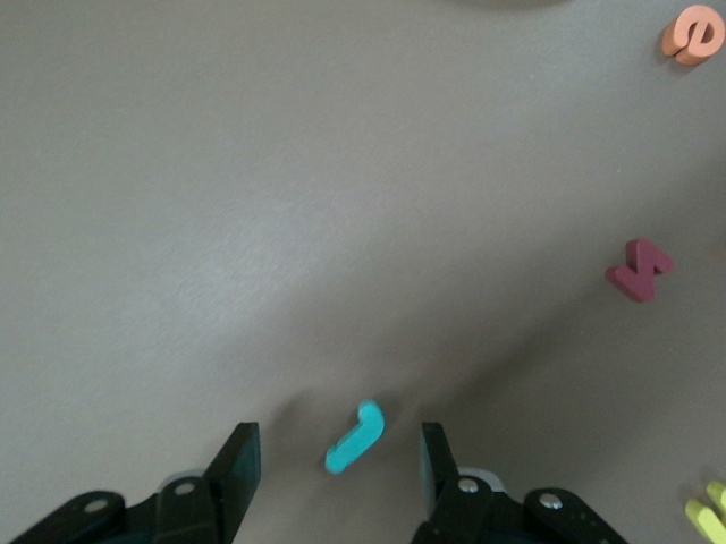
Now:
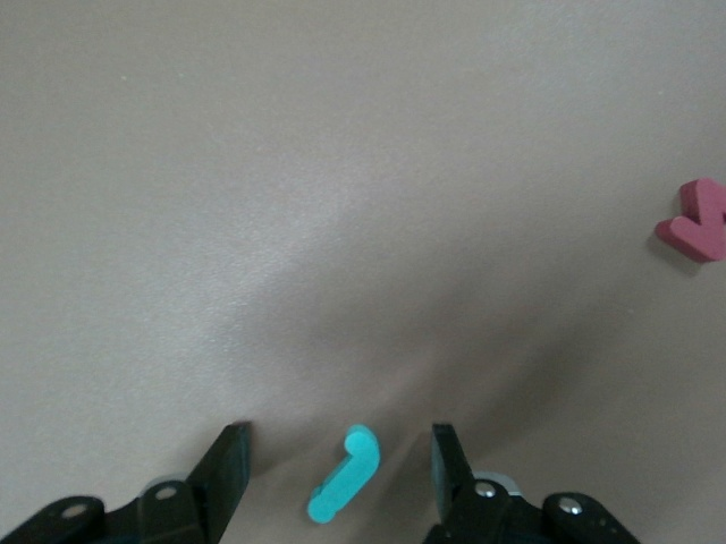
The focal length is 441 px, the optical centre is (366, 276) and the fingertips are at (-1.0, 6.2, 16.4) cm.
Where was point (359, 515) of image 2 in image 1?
[368, 466]
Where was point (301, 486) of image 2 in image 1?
[319, 444]
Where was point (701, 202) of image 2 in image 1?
[639, 257]
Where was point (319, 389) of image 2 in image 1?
[331, 371]
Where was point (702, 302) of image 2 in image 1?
[635, 331]
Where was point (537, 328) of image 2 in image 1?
[509, 340]
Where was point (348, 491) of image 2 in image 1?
[358, 449]
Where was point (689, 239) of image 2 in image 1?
[628, 284]
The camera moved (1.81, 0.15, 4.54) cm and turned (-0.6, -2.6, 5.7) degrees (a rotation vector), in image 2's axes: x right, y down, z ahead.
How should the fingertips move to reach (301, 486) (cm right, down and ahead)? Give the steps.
Same point in image 1: (319, 444)
Lens distortion: small
Without the rotation = (319, 444) rotated by (0.6, 2.6, -5.7) degrees = (356, 441)
Disparity in x = 356 - 301 = 55 px
Pixels from centre = 356 - 366 = -10 px
Depth = (focal length * move right - pixels from centre * move ahead) / disparity = (441 * 1.81 - (-10) * 4.54) / 55 = (798.21 - (-45.4)) / 55 = 843.61 / 55 = 15.3 cm
Right of the camera = (x - centre x) * depth / focal length = (301 - 366) * 15.3 / 441 = -2.3 cm
Down from the camera = (y - centre y) * depth / focal length = (486 - 276) * 15.3 / 441 = 7.3 cm
From the fingertips = (right, down, depth) - fingertips = (-2.3, 7.3, 15.3) - (-1.0, 6.2, 16.4) = (-1.3, 1.1, -1.1) cm
Would closing now pinch that exact spot? yes
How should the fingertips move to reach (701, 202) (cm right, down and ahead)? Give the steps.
Same point in image 1: (639, 257)
Lens distortion: small
Without the rotation = (639, 257) rotated by (0.6, 2.6, -5.7) degrees = (664, 223)
Disparity in x = 664 - 701 = -37 px
Pixels from centre = 664 - 366 = 298 px
Depth = (focal length * move right - pixels from centre * move ahead) / disparity = (441 * 1.81 - 298 * 4.54) / (-37) = (798.21 - 1352.92) / (-37) = -554.71 / (-37) = 15.0 cm
Right of the camera ~ 11.6 cm
Down from the camera ~ -2.6 cm
From the fingertips = (right, down, depth) - fingertips = (11.6, -2.6, 15.0) - (-1.0, 6.2, 16.4) = (12.6, -8.8, -1.4) cm
Would closing now pinch that exact spot? no
